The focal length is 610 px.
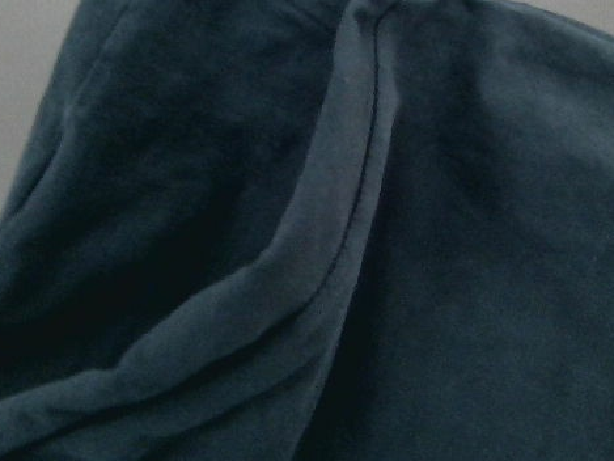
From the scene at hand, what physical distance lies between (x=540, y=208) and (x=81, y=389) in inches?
6.19

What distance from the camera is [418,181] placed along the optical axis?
210 mm

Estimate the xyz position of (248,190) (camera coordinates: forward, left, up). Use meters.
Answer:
(0.214, 0.021, 0.014)

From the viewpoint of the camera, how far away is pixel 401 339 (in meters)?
0.206

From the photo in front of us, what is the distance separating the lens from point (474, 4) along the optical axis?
20.5 centimetres

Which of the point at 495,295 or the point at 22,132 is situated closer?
the point at 495,295

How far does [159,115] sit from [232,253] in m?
0.054

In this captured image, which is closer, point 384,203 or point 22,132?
point 384,203

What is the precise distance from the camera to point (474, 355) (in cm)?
20.2

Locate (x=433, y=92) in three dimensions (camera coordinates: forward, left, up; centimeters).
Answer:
(20.8, -4.4, 4.8)

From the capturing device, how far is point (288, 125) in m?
0.213

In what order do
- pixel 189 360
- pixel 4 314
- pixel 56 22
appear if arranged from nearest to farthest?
pixel 189 360 < pixel 4 314 < pixel 56 22

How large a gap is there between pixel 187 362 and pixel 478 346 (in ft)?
0.310

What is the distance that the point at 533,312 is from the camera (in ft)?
0.662

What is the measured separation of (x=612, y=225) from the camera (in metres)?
0.197

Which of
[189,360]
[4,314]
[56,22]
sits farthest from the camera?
[56,22]

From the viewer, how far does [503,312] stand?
20.3 centimetres

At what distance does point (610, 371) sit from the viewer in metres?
0.198

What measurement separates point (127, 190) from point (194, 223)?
0.083ft

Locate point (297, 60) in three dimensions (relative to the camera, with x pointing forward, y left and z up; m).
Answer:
(0.214, 0.003, 0.061)

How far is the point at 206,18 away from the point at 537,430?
0.180m

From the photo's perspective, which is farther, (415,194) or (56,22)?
(56,22)

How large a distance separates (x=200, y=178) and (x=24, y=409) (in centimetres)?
9.0
